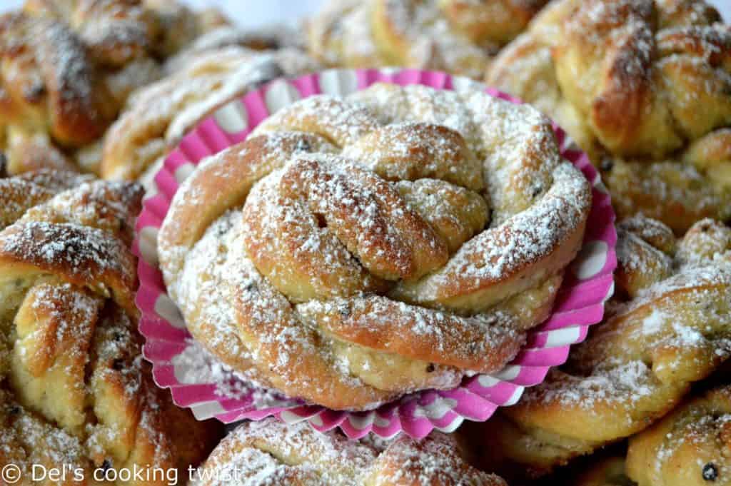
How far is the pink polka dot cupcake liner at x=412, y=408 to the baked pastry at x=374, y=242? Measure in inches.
1.4 inches

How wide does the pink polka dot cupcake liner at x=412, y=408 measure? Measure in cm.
8.9 centimetres

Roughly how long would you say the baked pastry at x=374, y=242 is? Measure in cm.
7.9 centimetres

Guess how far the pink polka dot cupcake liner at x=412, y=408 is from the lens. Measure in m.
0.200 metres

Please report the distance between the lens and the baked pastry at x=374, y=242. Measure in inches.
7.4 inches

